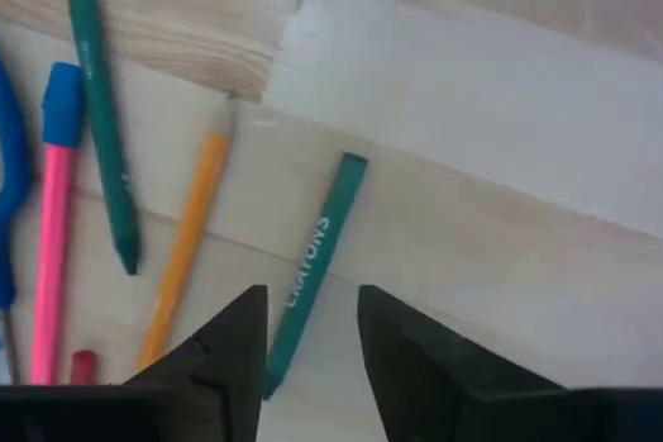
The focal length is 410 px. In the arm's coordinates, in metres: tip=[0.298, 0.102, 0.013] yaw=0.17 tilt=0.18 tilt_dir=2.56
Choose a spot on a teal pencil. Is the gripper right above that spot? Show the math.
Teal pencil: pixel (314, 258)
Spot straight below the gripper: (317, 272)
Error right in the image ≈ 0.000 m
Error up in the image ≈ 0.004 m
Image right, in the arm's axes = (cos(yaw), sin(yaw)) = (cos(0.17), sin(0.17)) = (0.986, 0.169)
Image up, in the arm's axes = (-sin(yaw), cos(yaw)) = (-0.169, 0.986)
Move = error right × image right + error up × image up = 0.000 × (0.986, 0.169) + 0.004 × (-0.169, 0.986) = (-0.001, 0.004) m
New position = tip + move = (0.298, 0.102) + (-0.001, 0.004) = (0.297, 0.106) m
Length of the move = √((-0.001)² + 0.004²) = 0.004 m
Lined up (within 0.02 m)? 0.004 < 0.02, so yes
